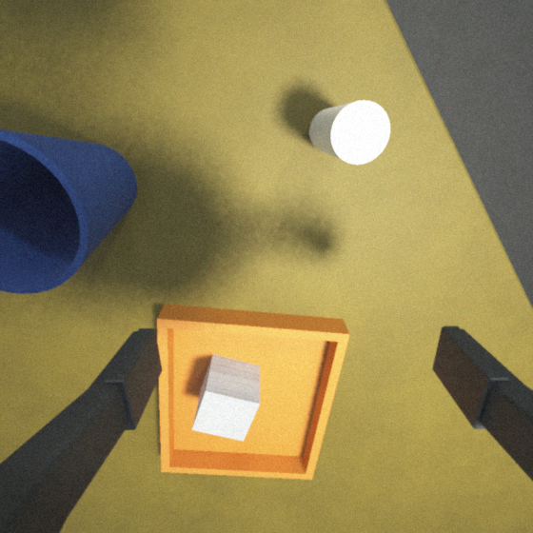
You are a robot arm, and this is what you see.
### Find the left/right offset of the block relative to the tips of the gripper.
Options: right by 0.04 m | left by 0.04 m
left by 0.04 m

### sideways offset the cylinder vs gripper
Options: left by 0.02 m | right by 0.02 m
right by 0.02 m

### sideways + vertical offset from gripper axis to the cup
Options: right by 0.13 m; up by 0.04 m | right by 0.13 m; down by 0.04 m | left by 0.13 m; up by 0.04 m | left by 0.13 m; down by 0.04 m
left by 0.13 m; up by 0.04 m

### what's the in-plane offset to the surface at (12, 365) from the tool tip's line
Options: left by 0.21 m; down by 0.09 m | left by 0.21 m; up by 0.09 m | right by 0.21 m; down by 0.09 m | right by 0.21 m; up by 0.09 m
left by 0.21 m; down by 0.09 m

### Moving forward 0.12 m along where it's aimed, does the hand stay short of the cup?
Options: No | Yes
No

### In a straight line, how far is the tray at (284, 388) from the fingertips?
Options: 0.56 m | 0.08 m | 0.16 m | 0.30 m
0.16 m

